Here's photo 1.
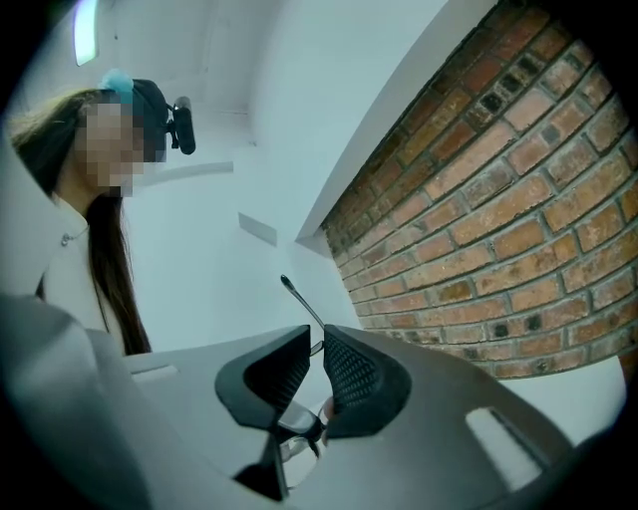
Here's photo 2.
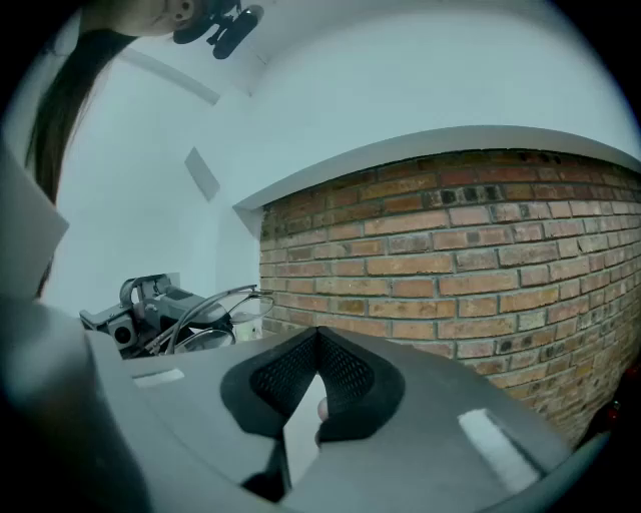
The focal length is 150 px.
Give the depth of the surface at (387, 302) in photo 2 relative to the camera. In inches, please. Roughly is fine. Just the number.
15
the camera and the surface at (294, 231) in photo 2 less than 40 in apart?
yes
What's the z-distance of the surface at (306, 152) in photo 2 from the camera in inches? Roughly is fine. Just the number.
15
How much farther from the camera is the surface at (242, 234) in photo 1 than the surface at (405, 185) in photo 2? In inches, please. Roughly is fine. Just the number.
13
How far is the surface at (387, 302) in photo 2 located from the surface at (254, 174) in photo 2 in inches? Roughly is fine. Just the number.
24
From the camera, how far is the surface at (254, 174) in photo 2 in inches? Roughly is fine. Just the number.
20
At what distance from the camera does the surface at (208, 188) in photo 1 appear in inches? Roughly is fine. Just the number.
29
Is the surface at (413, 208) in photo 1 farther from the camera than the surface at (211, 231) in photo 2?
no
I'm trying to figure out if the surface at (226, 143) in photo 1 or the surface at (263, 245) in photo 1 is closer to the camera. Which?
surface at (263, 245) in photo 1
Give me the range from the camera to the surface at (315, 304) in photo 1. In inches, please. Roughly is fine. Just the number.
24
